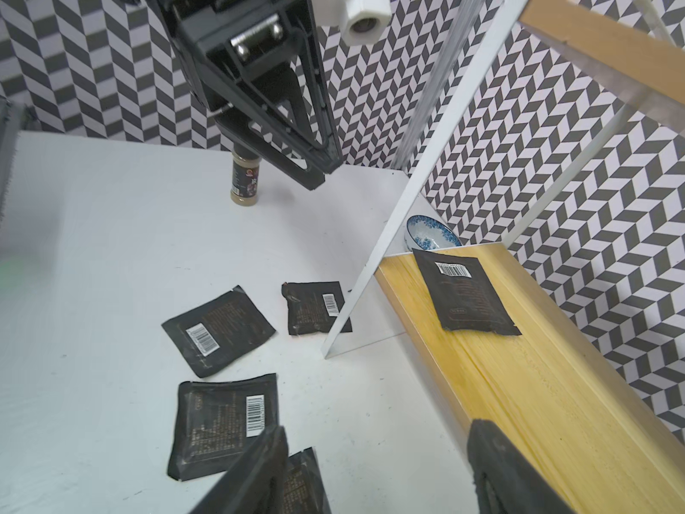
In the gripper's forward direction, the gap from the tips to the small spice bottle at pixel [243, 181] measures 38.9 centimeters.
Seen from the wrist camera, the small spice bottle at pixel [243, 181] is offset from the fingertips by 18.3 centimeters to the left.
